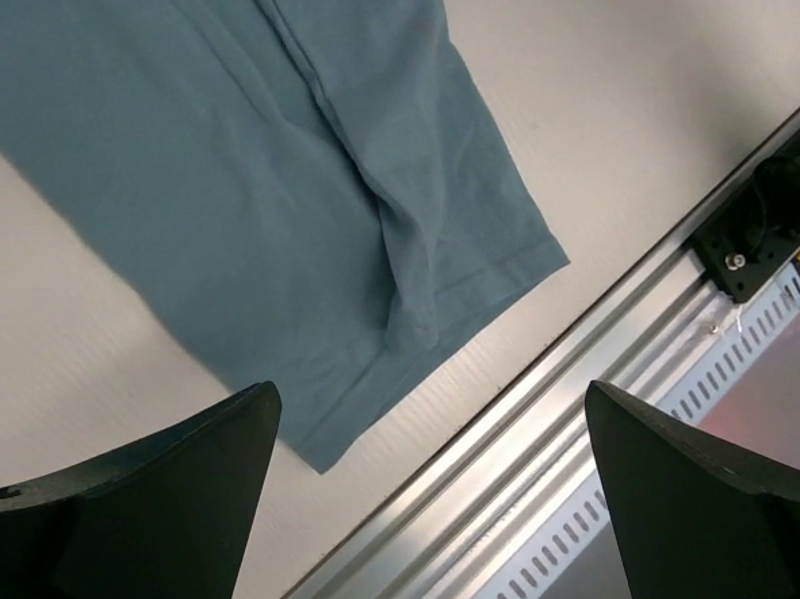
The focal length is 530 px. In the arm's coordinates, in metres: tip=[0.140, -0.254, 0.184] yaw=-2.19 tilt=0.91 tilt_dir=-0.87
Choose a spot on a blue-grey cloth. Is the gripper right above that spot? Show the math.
Blue-grey cloth: pixel (290, 169)
Where the gripper would land: (348, 358)
Offset right in the picture ≈ -0.032 m
Offset up in the picture ≈ 0.107 m
Picture right, in the arm's axes = (cos(yaw), sin(yaw)) = (cos(-2.19), sin(-2.19)) = (-0.580, -0.814)
Picture up, in the arm's axes = (-sin(yaw), cos(yaw)) = (0.814, -0.580)
Move = offset right · picture right + offset up · picture up = -0.032 · (-0.580, -0.814) + 0.107 · (0.814, -0.580) = (0.106, -0.036) m
Goal = tip + move = (0.140, -0.254) + (0.106, -0.036) = (0.246, -0.290) m
Length of the move = √(0.106² + (-0.036)²) = 0.112 m
Lined up (within 0.02 m)? 0.112 ≥ 0.02, so no
